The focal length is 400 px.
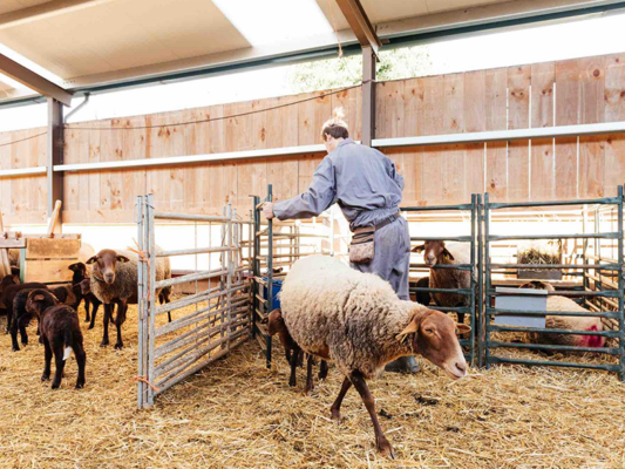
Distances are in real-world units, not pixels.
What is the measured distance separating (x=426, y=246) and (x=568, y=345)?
1757 mm

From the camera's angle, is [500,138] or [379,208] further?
[500,138]

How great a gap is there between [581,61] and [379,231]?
4985 millimetres

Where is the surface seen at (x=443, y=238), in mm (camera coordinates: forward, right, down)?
(4140, 1367, 42)

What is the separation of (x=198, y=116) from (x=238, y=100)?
0.91 m

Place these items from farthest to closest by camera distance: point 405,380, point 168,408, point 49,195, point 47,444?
point 49,195
point 405,380
point 168,408
point 47,444

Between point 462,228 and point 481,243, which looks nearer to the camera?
point 481,243

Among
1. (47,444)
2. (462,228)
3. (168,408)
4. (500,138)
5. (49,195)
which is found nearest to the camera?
(47,444)

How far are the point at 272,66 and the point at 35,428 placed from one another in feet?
23.3

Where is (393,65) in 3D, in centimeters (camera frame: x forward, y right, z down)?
(790, 161, -337)

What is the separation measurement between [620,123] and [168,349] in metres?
6.48

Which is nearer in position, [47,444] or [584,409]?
[47,444]

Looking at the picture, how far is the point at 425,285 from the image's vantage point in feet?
19.0

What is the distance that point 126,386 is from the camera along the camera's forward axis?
344 centimetres

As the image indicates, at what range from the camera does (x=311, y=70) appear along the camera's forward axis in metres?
8.42

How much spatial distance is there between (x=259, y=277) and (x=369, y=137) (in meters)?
3.53

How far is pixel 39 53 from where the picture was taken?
800cm

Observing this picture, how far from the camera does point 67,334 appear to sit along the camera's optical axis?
3247mm

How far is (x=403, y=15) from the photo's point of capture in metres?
6.53

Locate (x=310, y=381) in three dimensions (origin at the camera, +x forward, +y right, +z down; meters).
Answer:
(3.28, -0.02, 1.22)

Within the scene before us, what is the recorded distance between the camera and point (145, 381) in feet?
9.72

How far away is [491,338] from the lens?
4946mm

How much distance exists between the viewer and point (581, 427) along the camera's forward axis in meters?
2.73
